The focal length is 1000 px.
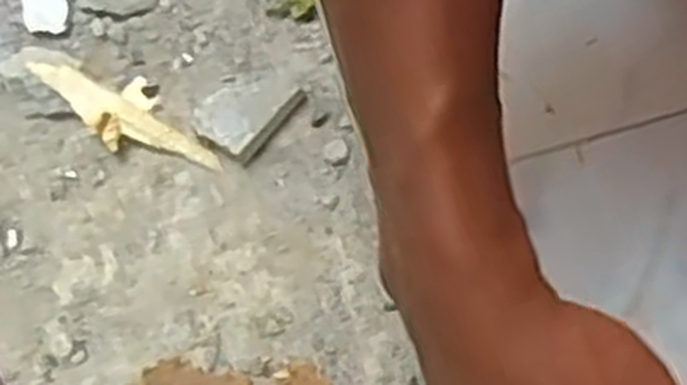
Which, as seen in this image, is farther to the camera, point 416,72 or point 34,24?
point 34,24

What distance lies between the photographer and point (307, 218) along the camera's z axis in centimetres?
46.7

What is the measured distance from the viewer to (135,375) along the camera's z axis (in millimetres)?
442

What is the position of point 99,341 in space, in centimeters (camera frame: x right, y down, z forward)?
(-10.7, 6.6, 44.9)

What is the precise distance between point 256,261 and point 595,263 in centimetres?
15.4

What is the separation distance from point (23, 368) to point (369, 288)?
0.508 feet

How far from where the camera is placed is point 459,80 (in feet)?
0.841

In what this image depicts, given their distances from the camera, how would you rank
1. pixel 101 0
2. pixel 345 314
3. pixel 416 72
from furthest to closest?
pixel 101 0 → pixel 345 314 → pixel 416 72

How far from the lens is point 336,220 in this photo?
1.531 feet

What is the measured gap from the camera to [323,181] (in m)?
0.473

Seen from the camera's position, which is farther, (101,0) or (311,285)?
(101,0)

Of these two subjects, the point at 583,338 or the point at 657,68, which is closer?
the point at 583,338

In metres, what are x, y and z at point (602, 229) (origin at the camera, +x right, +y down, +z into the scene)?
(0.118, 0.017, 0.445)

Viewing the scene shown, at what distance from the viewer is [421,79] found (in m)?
0.253

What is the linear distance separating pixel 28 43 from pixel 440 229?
11.79 inches

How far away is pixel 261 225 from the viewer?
0.465 metres

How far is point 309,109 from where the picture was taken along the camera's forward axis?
48.5 cm

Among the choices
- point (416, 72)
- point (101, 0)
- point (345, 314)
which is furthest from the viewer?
point (101, 0)

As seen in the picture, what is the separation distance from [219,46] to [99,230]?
0.353ft

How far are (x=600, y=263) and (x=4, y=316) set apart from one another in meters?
0.267

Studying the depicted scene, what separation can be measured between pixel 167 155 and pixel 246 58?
0.062 metres

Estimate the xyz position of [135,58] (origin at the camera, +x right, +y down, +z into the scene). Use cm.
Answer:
(-10.0, -6.5, 50.1)

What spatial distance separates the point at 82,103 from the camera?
18.71 inches
